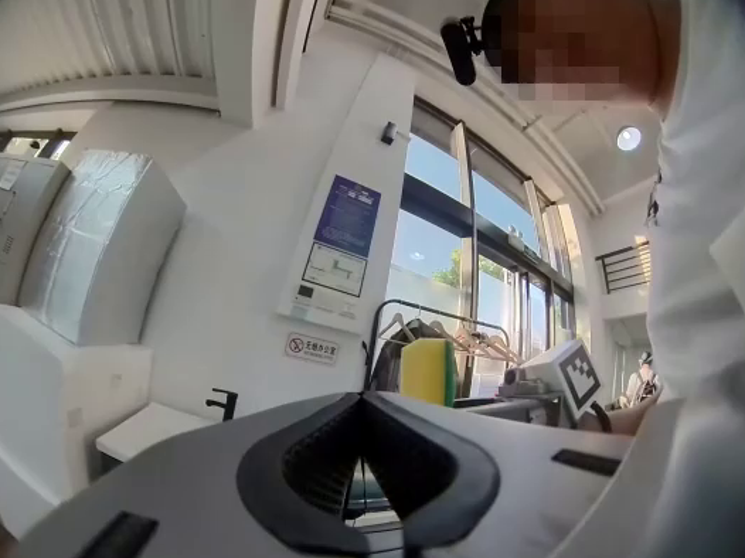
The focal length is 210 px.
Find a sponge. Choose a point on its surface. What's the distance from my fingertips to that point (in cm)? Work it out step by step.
Where the fingertips would meet: at (373, 381), depth ≈ 11.0 cm
Sponge: at (429, 360), depth ≈ 17.1 cm
Forward = object depth − fingertip depth = 17.1 − 11.0 = 6.1 cm
Right of the fingertips ≈ 5.3 cm
Down from the fingertips ≈ 1.3 cm
Distance = √(forward² + right² + down²) = √(6.1² + 5.3² + 1.3²) = 8.2 cm
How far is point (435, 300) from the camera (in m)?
1.723
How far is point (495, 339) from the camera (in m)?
1.250
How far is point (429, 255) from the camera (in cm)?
182.7
